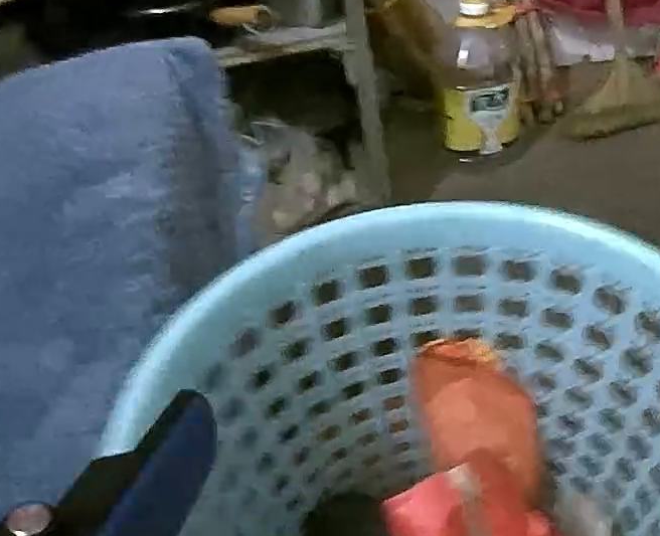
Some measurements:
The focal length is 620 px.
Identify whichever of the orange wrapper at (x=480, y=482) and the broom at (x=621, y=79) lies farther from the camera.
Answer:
Of the orange wrapper at (x=480, y=482) and the broom at (x=621, y=79), the one with the larger depth is the broom.
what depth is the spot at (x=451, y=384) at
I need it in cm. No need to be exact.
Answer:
The range from the camera to the spot at (x=451, y=384) is 32 cm.
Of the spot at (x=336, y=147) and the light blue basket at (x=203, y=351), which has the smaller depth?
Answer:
Looking at the spot at (x=336, y=147) and the light blue basket at (x=203, y=351), what sits nearer the lens is the light blue basket at (x=203, y=351).
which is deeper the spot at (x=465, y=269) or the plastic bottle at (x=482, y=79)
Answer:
Of the spot at (x=465, y=269) and the plastic bottle at (x=482, y=79), the one farther from the camera is the plastic bottle at (x=482, y=79).
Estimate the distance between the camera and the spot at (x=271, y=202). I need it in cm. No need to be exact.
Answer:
The range from the camera to the spot at (x=271, y=202) is 107 cm.
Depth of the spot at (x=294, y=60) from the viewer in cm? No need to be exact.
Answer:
The distance from the camera to the spot at (x=294, y=60) is 105 cm.
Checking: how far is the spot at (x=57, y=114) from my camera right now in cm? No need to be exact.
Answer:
The image puts the spot at (x=57, y=114) at a depth of 43 cm.
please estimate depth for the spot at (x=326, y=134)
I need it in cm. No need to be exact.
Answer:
The image puts the spot at (x=326, y=134) at a depth of 114 cm.
